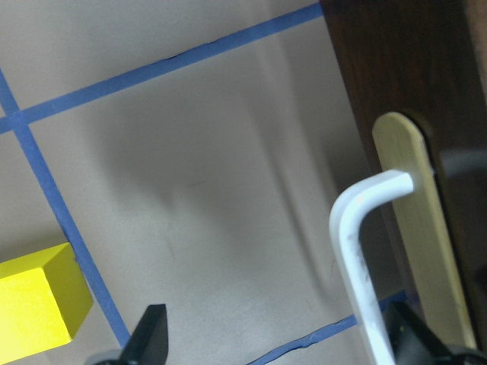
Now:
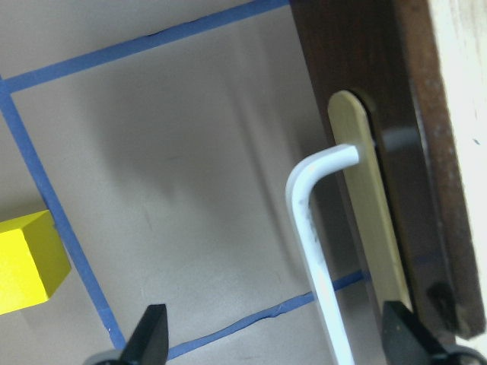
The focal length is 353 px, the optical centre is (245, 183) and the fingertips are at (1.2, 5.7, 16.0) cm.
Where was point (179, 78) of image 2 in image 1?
[200, 101]
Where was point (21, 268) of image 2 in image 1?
[43, 309]
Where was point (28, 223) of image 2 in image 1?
[49, 259]
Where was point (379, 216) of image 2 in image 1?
[436, 252]
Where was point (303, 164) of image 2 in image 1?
[350, 195]
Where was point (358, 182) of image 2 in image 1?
[412, 212]
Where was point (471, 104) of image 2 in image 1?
out of view
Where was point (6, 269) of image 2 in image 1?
[28, 311]
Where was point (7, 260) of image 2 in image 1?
[28, 300]
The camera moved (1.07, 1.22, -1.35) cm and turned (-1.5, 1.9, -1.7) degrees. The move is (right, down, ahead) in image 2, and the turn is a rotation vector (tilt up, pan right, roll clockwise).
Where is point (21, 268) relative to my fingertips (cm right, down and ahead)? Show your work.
Match in image 1: (43, 309)
Lens distortion: small
Corrected for the turn = (43, 309) rotated by (1.5, -1.9, 1.7) degrees = (25, 295)
Parallax in y = 295 - 268 = 27 px
Pixels from centre = 295 - 183 = 112 px
Depth = (focal length * move down - pixels from centre * move ahead) / parallax = (353 * 1.22 - 112 * (-1.35)) / 27 = (430.66 - (-151.2)) / 27 = 581.86 / 27 = 21.6 cm
Right of the camera = (x - centre x) * depth / focal length = (21 - 245) * 21.6 / 353 = -13.7 cm
Down from the camera = (y - centre y) * depth / focal length = (268 - 183) * 21.6 / 353 = 5.2 cm
Offset = (right, down, depth) - fingertips = (-13.7, 5.2, 21.6) - (1.2, 5.7, 16.0) = (-14.9, -0.5, 5.6) cm
Between the fingers? no
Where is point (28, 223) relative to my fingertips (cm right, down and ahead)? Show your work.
Match in image 1: (49, 259)
Lens distortion: small
Corrected for the turn = (49, 259) rotated by (1.5, -1.9, 1.7) degrees = (32, 245)
Parallax in y = 245 - 223 = 22 px
Pixels from centre = 245 - 183 = 62 px
Depth = (focal length * move down - pixels from centre * move ahead) / parallax = (353 * 1.22 - 62 * (-1.35)) / 22 = (430.66 - (-83.7)) / 22 = 514.36 / 22 = 23.4 cm
Right of the camera = (x - centre x) * depth / focal length = (28 - 245) * 23.4 / 353 = -14.4 cm
Down from the camera = (y - centre y) * depth / focal length = (223 - 183) * 23.4 / 353 = 2.7 cm
Offset = (right, down, depth) - fingertips = (-14.4, 2.7, 23.4) - (1.2, 5.7, 16.0) = (-15.6, -3.0, 7.4) cm
Between the fingers? no
